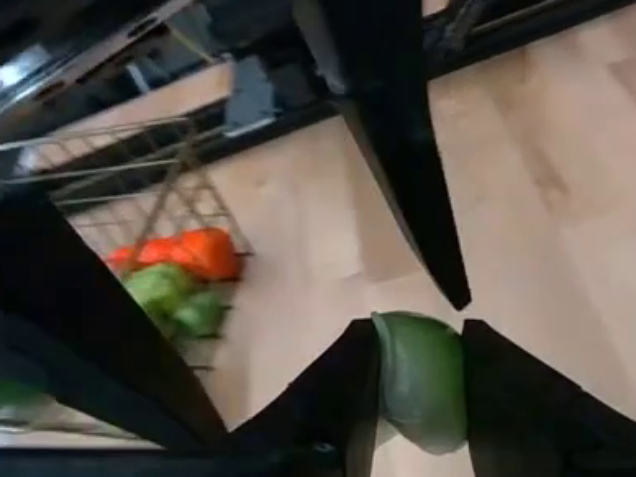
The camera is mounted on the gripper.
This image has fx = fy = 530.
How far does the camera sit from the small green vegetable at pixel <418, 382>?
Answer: 90 mm.
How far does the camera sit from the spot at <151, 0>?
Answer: 92 mm.
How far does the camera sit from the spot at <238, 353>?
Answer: 395 mm.
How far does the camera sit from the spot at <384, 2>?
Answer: 83 mm.
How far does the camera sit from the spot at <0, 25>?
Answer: 83 mm.
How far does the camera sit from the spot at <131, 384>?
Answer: 106 mm.
